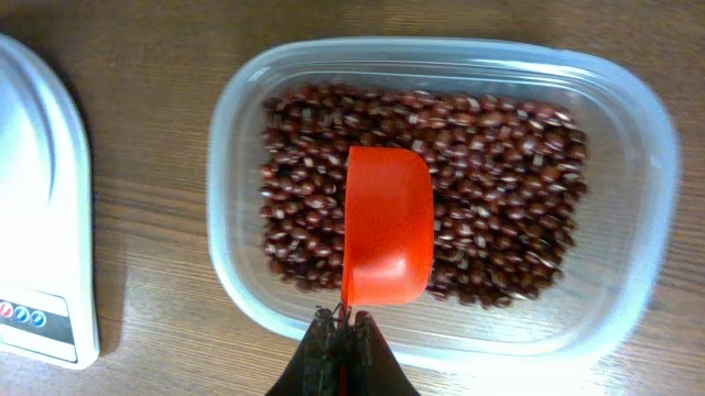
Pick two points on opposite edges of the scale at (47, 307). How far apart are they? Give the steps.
Physical size ≈ 20.4 cm
Edges: (49, 69), (49, 362)
Size in the image = 362 − 69 = 293 px
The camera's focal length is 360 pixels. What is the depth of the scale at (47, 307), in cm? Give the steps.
Depth = focal length × physical size ÷ size in the image = 360 × 20.4 ÷ 293 = 25.1 cm
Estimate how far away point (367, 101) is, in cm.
15.1
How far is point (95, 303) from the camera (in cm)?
25.8
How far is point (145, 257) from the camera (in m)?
0.243
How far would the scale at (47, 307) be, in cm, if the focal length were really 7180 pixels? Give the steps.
Depth = focal length × physical size ÷ size in the image = 7180 × 20.4 ÷ 293 = 499.9 cm
